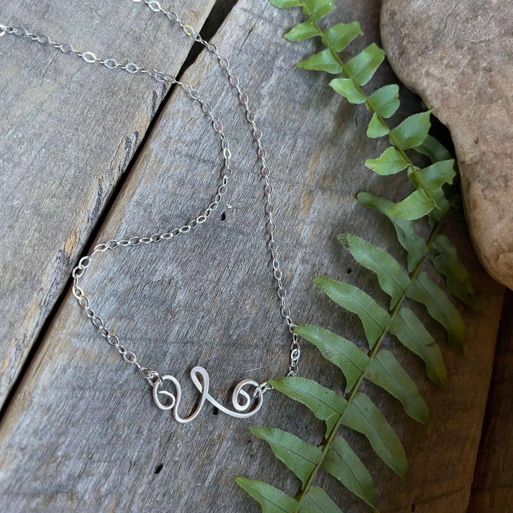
[request] What width must the gripper clear to close on the fern stem at (412, 273)?
[reply] 0.2cm
[request] How long is the green fern leaf at (376, 432) in reality?
[reply] 2.1cm
